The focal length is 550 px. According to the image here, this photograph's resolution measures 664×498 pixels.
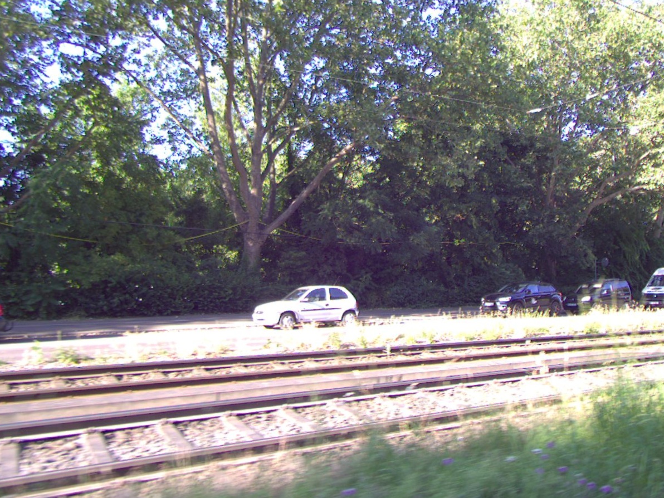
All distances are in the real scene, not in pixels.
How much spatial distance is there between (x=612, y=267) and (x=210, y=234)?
3100 cm

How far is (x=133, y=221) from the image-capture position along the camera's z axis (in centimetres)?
2198

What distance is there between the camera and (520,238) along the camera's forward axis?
3325 cm

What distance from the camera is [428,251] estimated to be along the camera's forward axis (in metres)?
30.8

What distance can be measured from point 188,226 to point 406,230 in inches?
414

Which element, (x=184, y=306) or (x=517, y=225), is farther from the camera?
(x=517, y=225)

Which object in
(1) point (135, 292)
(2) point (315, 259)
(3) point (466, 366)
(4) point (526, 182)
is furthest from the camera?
(4) point (526, 182)

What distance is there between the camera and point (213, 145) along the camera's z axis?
25.9 metres

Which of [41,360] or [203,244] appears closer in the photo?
[41,360]

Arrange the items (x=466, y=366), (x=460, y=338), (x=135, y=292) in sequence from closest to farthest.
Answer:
1. (x=466, y=366)
2. (x=460, y=338)
3. (x=135, y=292)

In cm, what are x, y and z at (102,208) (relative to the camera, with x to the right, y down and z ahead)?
(-877, -150, 2114)

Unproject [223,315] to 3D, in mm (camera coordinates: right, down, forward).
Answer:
(-3962, 2349, 19991)

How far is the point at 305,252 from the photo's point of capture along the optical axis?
2622cm

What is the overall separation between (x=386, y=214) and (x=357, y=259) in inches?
111

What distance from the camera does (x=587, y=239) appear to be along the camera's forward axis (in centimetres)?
3471

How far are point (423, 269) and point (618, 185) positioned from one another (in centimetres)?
1397

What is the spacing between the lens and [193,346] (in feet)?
33.1

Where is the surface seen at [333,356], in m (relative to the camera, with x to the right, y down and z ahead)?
(0.04, 1.87, 9.89)

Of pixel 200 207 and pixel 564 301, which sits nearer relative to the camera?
pixel 200 207

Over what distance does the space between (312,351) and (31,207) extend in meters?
12.8

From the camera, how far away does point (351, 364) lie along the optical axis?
843cm

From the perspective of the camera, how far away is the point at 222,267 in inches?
911

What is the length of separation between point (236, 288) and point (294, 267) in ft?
12.2
